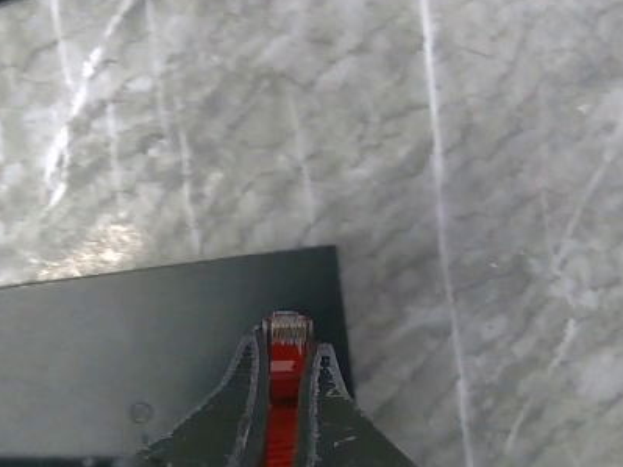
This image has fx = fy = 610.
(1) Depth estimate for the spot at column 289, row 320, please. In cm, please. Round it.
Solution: 15 centimeters
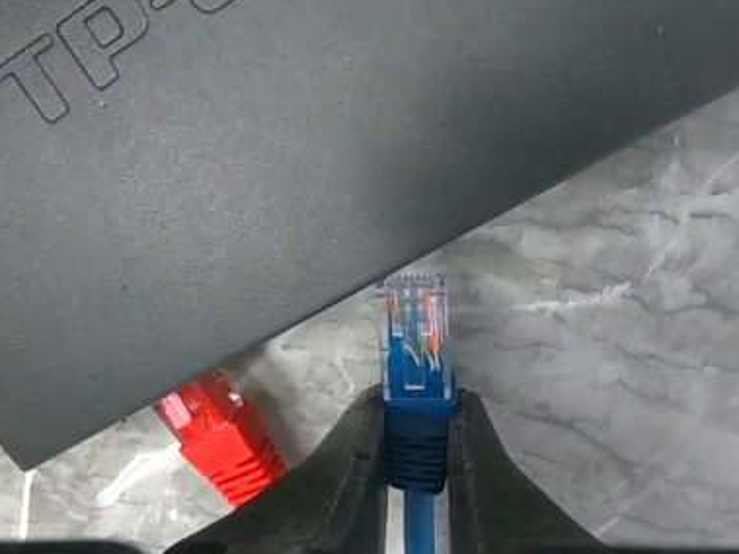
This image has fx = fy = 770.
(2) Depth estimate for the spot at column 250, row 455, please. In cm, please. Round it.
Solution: 14 centimeters
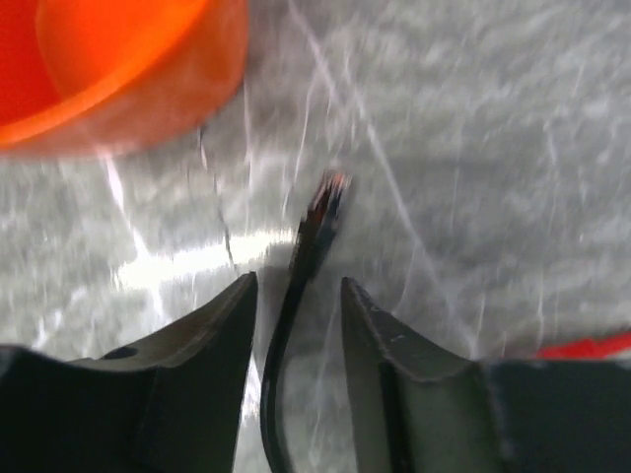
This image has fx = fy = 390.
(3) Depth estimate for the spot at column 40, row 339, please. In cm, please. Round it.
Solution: 17 centimeters
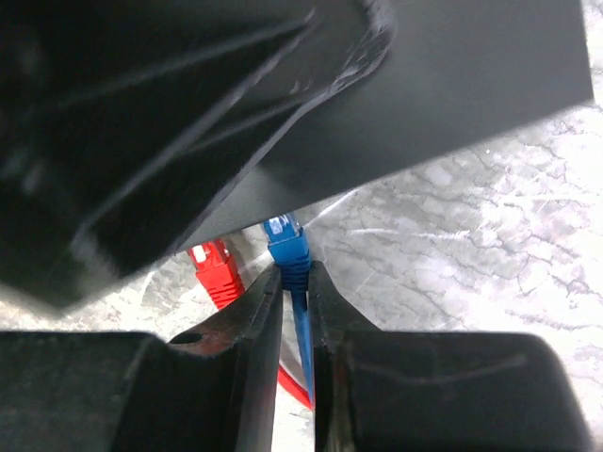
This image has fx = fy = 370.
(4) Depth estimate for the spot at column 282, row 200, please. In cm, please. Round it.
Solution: 13 centimeters
